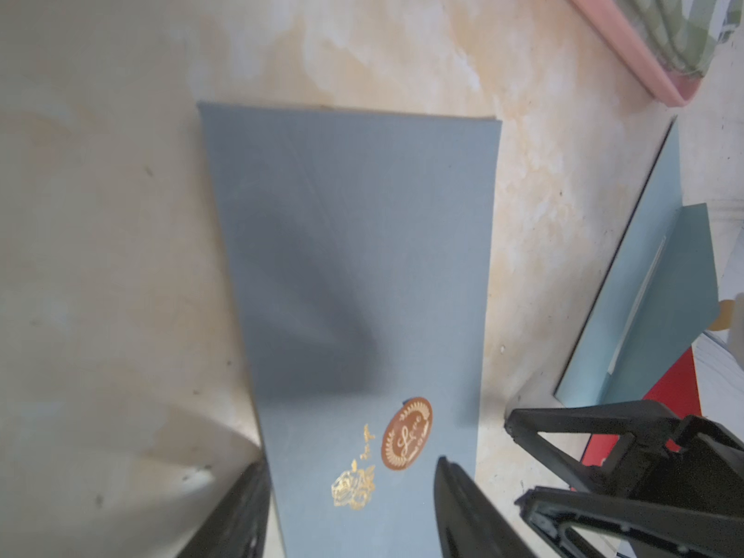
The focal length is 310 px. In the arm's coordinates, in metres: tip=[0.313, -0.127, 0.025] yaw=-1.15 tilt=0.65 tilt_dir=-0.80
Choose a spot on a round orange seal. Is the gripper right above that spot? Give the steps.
Round orange seal: pixel (406, 435)
Spot straight below the gripper: (322, 447)
Offset right in the picture ≈ 0.040 m
Offset up in the picture ≈ -0.013 m (as if seen from straight overhead; perspective puts the point's pixel above the landing spot)
Picture right, in the arm's axes = (cos(yaw), sin(yaw)) = (cos(-1.15), sin(-1.15)) = (0.408, -0.913)
Picture up, in the arm's axes = (-sin(yaw), cos(yaw)) = (0.913, 0.408)
Move = offset right · picture right + offset up · picture up = 0.040 · (0.408, -0.913) + (-0.013) · (0.913, 0.408) = (0.004, -0.042) m
Target = tip + move = (0.313, -0.127) + (0.004, -0.042) = (0.317, -0.169) m
Distance to move = √(0.004² + (-0.042)²) = 0.042 m
Lined up (within 0.02 m)? 0.042 ≥ 0.02, so no
